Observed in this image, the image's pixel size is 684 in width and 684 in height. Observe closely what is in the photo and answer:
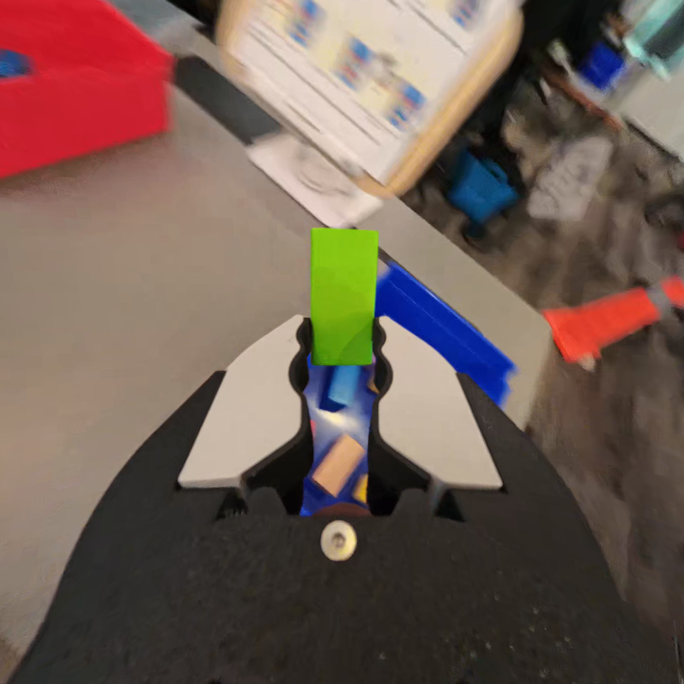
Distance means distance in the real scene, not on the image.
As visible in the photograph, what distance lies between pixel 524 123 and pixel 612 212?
1287 mm

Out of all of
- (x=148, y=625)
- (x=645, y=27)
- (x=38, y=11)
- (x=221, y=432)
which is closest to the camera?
(x=148, y=625)

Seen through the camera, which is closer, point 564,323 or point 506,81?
point 506,81

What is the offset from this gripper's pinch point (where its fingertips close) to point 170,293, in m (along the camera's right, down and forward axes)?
(-0.219, -0.052, 0.224)

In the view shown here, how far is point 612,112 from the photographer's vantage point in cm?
148.0

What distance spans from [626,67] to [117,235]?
2.609 metres

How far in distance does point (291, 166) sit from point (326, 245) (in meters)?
0.511

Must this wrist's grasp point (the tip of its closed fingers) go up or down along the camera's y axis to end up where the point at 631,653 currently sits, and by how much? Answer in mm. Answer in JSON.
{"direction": "down", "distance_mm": 55}

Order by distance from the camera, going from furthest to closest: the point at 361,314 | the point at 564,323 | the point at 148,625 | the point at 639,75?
the point at 564,323 → the point at 639,75 → the point at 361,314 → the point at 148,625

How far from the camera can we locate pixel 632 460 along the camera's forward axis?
1.467 meters

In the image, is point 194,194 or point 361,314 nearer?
point 361,314

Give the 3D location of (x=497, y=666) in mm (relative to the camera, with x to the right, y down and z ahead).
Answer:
(20, 42, 38)

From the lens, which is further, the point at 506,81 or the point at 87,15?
the point at 506,81

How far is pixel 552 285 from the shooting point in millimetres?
1910

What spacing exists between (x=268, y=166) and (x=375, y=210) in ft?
0.704

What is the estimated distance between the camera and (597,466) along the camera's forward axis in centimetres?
137.4

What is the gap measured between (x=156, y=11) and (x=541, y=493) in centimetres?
98.3

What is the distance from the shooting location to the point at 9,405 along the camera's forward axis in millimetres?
272

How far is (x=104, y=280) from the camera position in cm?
34.8

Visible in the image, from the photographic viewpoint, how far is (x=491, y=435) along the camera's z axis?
0.239 feet

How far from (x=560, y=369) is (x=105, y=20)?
2.044 metres

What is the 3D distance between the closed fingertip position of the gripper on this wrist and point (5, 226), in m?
0.458

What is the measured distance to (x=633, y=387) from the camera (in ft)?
5.683

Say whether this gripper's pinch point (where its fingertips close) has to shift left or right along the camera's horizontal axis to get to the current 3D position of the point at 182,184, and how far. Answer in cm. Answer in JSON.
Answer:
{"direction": "left", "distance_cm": 24.8}

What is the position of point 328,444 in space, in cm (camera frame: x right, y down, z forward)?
(-1.6, 12.5, 35.1)

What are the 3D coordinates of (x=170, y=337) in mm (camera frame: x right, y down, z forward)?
(-206, -5, 345)

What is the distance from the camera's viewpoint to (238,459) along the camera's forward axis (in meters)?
0.066
